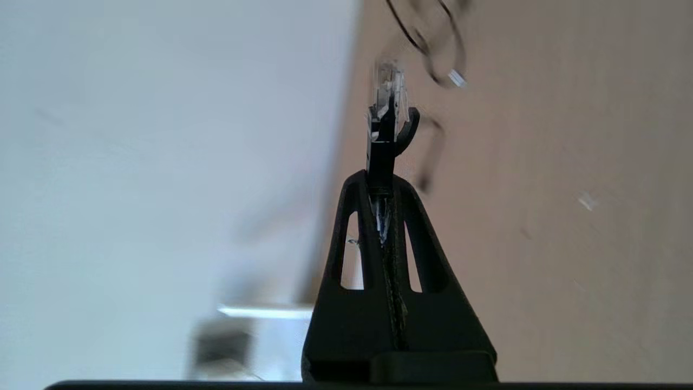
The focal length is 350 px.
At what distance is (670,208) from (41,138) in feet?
1.91

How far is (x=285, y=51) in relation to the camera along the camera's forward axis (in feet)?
1.72

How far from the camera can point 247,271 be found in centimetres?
52.4

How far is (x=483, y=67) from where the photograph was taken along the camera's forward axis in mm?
432

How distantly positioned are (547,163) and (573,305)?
14.0cm

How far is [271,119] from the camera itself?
20.52 inches

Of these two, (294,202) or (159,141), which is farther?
(294,202)

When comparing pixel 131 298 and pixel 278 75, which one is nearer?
pixel 131 298

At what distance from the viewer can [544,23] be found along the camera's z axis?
385 mm

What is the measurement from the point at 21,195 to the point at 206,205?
0.600 ft

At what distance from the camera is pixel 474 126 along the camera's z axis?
432 millimetres

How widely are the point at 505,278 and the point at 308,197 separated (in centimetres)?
32.1

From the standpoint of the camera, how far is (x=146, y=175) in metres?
0.42

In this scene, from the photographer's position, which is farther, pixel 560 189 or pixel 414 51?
pixel 414 51

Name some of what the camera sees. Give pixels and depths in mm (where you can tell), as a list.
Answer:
- dim dark square (222,342): 509 mm
- ethernet cable (386,102)

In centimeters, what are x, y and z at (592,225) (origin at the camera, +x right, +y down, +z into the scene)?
(23.2, 2.5, 32.8)

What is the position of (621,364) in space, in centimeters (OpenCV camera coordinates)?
(23.6, 14.2, 29.9)

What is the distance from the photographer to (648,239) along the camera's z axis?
11.66 inches
